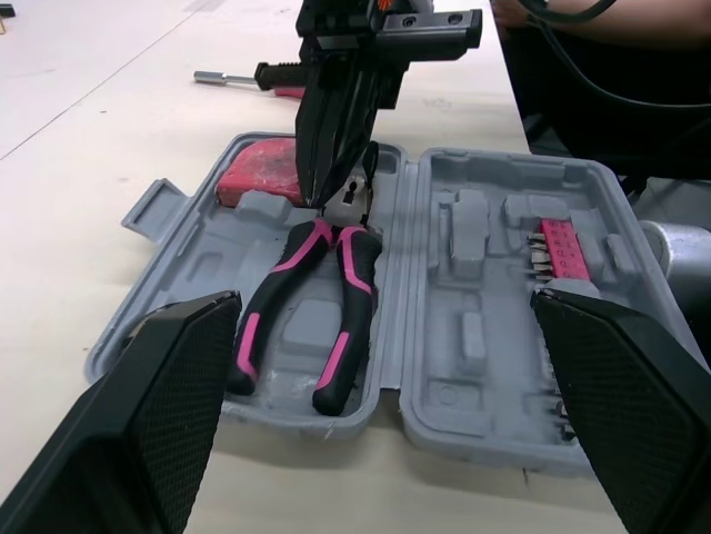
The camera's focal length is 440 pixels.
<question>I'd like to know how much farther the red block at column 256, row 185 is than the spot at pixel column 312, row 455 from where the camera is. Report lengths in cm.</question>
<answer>about 9.0cm</answer>
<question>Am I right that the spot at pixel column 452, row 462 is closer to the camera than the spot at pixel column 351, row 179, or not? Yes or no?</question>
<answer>yes</answer>
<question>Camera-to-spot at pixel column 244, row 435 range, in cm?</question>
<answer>about 17.5cm</answer>
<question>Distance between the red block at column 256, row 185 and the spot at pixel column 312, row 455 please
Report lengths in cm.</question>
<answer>about 15.8cm</answer>
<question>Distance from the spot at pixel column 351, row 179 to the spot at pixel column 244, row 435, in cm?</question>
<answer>about 15.8cm</answer>
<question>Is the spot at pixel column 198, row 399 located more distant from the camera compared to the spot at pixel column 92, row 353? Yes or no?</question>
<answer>no</answer>
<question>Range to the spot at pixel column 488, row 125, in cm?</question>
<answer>about 35.5cm</answer>
